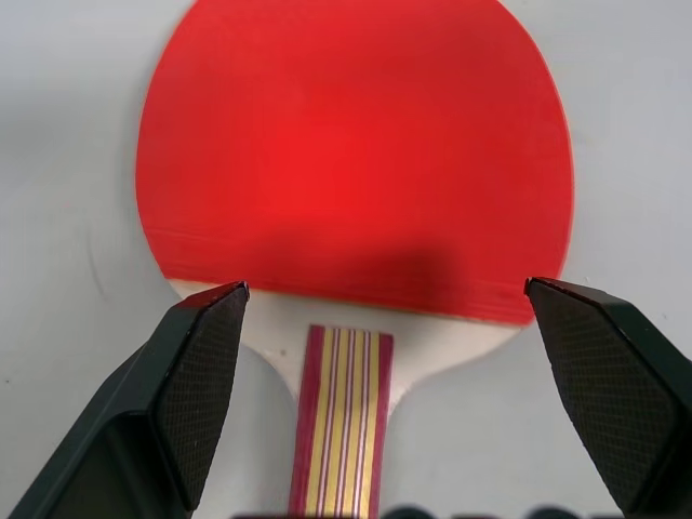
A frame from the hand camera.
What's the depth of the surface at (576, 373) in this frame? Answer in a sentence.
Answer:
The z-distance from the camera to the surface at (576, 373) is 8.2 cm.
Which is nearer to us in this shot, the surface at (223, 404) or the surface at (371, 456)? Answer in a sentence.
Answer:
For the surface at (223, 404) versus the surface at (371, 456), closer to the camera is the surface at (223, 404).
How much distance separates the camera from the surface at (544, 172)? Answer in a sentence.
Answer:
The photo places the surface at (544, 172) at a depth of 14.3 cm.
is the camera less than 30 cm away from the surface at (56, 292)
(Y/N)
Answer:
Y.
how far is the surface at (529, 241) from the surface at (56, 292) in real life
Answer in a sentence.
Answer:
The estimated distance from the surface at (529, 241) to the surface at (56, 292) is 15.8 cm.
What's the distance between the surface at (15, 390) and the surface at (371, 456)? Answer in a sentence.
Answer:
The 3D distance between the surface at (15, 390) and the surface at (371, 456) comes to 11.4 cm.
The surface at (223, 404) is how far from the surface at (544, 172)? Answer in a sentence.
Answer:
Going straight from the surface at (544, 172) to the surface at (223, 404) covers 12.3 cm.
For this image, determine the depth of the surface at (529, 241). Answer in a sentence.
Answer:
From the viewpoint of this photo, the surface at (529, 241) is 13.7 cm away.
